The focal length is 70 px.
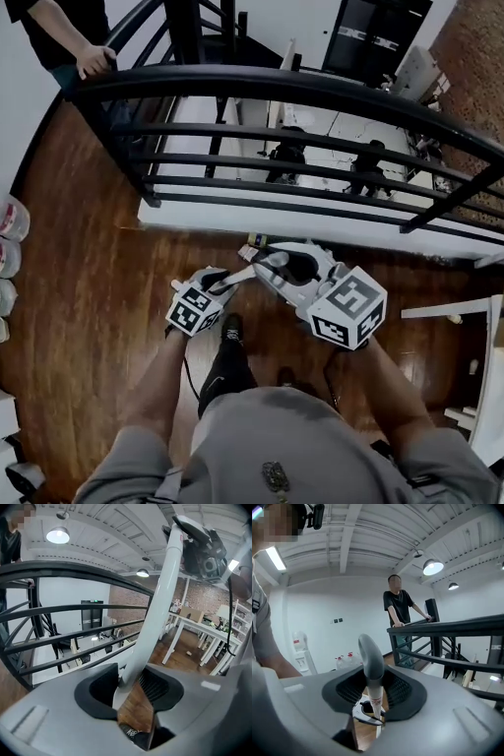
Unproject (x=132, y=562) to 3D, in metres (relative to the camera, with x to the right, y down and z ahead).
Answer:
(0.380, -3.972, 3.420)

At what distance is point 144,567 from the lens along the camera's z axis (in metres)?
3.670

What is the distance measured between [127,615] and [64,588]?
4.599m

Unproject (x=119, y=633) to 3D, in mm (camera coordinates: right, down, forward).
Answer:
(-477, 326, 5737)

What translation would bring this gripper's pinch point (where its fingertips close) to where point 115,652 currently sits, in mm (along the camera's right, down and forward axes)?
(-133, 212, 736)

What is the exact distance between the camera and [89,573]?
32.4cm

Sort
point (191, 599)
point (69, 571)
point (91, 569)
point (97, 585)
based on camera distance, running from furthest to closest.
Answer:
point (97, 585) > point (191, 599) > point (91, 569) > point (69, 571)

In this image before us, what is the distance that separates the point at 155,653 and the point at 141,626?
3.481 metres

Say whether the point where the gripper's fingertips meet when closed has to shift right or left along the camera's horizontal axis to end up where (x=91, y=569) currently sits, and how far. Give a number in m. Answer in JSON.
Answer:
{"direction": "left", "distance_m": 0.202}

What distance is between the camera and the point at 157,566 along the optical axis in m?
3.131

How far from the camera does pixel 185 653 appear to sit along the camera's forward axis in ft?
4.446

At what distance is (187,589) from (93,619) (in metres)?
6.733

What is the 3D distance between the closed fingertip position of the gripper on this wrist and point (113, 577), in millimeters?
515

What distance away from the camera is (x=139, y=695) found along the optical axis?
24.99 inches

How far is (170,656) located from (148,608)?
100.6 centimetres

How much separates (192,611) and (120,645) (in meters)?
5.219

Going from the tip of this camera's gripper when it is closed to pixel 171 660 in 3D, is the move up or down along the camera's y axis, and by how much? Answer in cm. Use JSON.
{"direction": "down", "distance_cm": 49.6}

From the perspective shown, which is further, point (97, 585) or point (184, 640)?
point (97, 585)

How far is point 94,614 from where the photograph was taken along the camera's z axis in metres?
6.010

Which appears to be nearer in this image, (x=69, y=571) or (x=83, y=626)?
(x=69, y=571)

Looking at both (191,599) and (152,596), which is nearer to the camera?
(152,596)

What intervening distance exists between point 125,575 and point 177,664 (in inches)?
229.31

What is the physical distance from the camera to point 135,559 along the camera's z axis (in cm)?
301.1

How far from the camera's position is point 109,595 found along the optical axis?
6.199 metres

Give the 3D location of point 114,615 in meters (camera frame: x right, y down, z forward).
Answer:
(-1.001, -1.215, 6.306)

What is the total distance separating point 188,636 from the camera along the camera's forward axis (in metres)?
2.317

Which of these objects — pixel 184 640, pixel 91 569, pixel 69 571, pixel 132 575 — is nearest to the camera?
pixel 69 571
